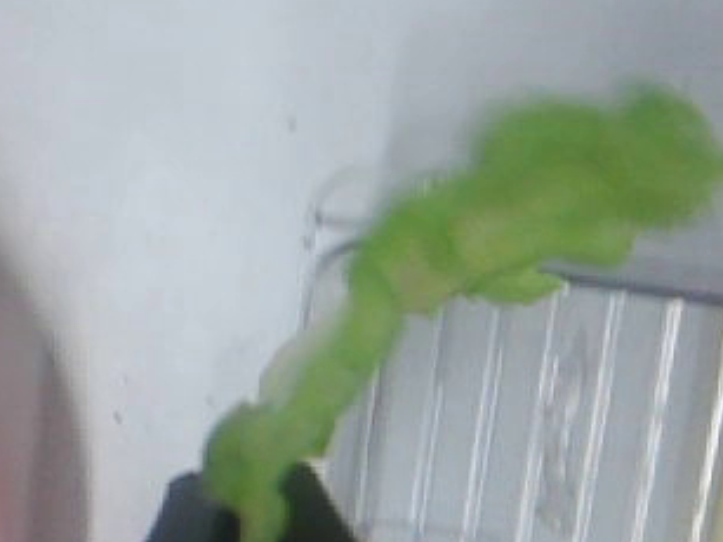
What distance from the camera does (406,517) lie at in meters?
0.260

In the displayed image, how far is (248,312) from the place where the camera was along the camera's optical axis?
9.92 inches

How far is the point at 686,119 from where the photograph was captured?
0.794ft

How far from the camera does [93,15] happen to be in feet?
0.788

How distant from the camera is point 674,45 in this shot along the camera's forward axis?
0.786 feet

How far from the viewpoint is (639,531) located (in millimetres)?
259

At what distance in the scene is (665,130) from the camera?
0.795ft

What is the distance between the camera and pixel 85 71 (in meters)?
0.243

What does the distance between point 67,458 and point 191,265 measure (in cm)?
5.3

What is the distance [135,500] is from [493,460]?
0.079 meters

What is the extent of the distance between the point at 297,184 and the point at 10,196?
0.205 ft

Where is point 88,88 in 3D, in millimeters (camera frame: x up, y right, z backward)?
(39, -58, -243)

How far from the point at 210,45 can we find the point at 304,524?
156 millimetres

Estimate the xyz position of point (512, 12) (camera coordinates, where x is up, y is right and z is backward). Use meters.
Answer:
(0.051, 0.030, -0.239)

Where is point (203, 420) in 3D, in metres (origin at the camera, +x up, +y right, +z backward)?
(-0.033, -0.035, -0.257)

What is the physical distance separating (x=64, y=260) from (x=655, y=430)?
0.130 meters

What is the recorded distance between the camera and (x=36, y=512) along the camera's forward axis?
0.262 meters
